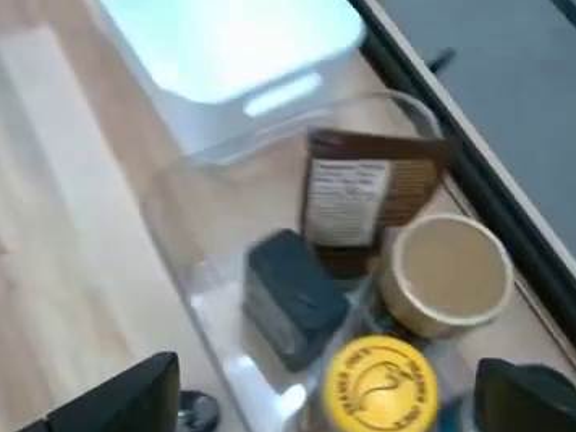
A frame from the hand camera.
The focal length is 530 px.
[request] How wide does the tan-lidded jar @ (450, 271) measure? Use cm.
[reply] Approximately 6.3 cm
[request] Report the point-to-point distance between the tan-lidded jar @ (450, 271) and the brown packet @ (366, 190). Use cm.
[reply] Approximately 6.7 cm
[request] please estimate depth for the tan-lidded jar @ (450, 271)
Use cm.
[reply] Approximately 25.0 cm
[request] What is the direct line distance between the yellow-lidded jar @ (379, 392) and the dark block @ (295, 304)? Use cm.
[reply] Approximately 6.6 cm
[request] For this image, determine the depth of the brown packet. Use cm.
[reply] Approximately 28.6 cm
